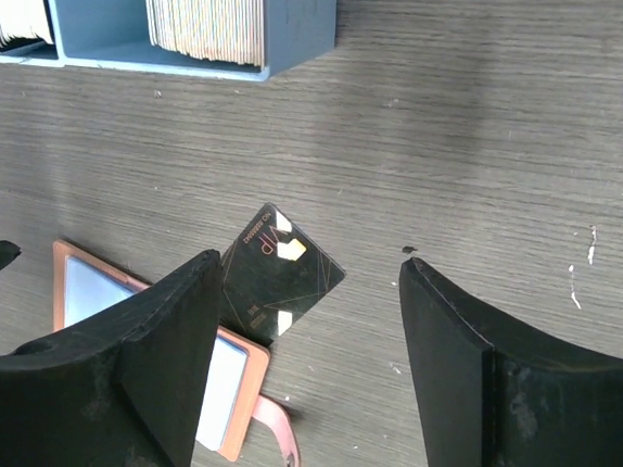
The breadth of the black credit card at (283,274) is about 5.4 centimetres.
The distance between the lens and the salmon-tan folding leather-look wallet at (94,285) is 29.5 centimetres.
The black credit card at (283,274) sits 24.7 centimetres from the camera.
